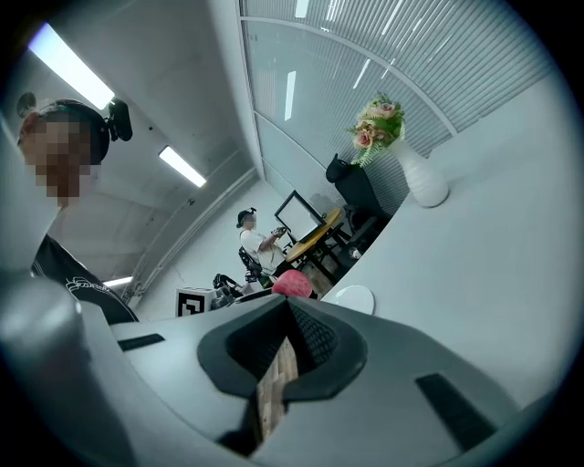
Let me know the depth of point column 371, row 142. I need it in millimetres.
Its depth is about 270 mm.
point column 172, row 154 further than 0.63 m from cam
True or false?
True
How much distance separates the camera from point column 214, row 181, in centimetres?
The depth is 359.2 cm.
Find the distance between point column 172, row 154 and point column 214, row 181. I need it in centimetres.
It's about 216.6 cm.
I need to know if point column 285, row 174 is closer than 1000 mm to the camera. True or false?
False
